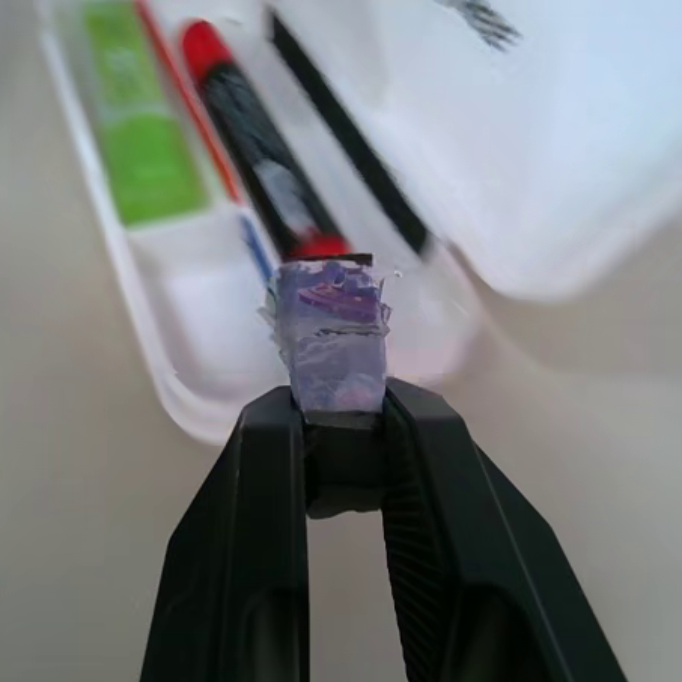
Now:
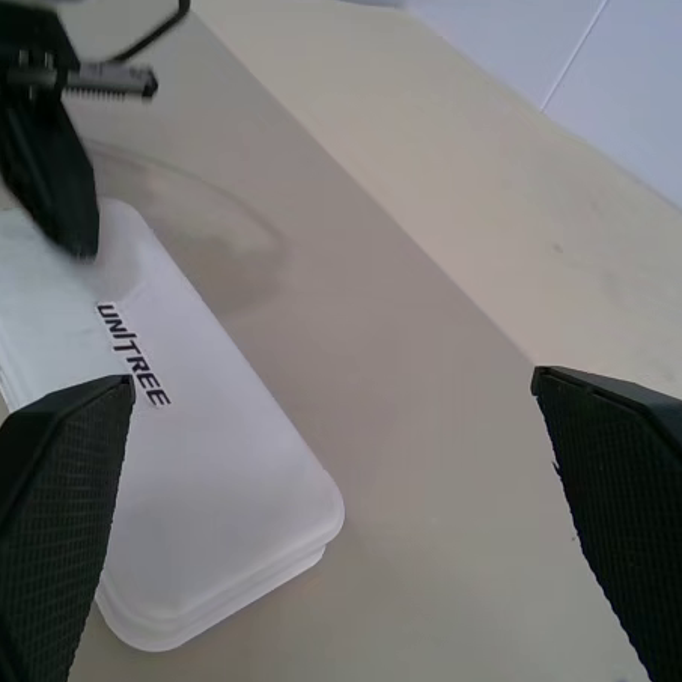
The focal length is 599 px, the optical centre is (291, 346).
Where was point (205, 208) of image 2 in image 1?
out of view
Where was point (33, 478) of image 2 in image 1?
on the gripper
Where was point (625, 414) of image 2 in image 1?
on the gripper
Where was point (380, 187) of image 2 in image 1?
out of view
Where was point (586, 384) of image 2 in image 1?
on the gripper
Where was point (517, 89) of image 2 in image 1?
out of view
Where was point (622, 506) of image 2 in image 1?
on the gripper
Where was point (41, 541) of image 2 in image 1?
on the gripper
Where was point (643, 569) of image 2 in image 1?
on the gripper
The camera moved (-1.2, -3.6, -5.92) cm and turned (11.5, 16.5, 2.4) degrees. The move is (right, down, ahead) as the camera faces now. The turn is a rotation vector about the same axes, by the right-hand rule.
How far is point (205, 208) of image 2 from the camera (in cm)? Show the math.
Same point in image 1: out of view, so can't triangulate
Depth by eye ≈ 36.4 cm
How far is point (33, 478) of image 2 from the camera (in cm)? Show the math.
Same point in image 1: it moves with the camera, so can't triangulate
Depth by eye ≈ 6.5 cm
